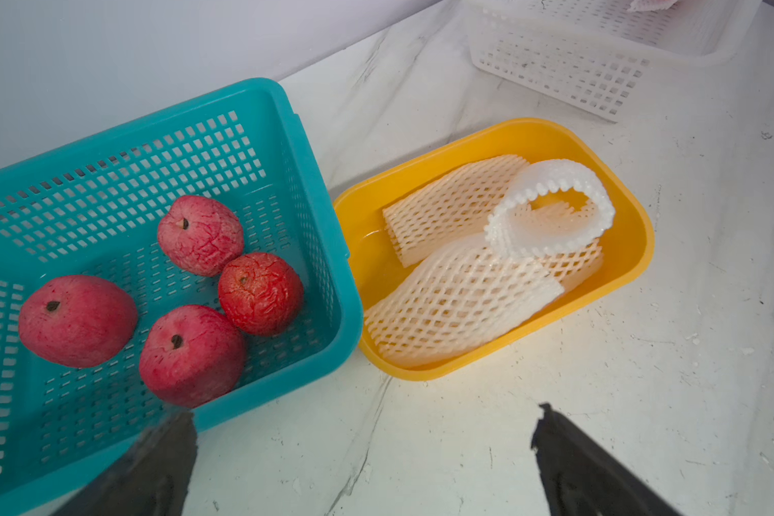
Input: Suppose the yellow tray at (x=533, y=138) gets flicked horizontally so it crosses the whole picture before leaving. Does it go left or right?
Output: left
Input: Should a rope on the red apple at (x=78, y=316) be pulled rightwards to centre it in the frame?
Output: yes
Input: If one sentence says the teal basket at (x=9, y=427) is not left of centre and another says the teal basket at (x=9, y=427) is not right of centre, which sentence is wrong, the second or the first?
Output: the first
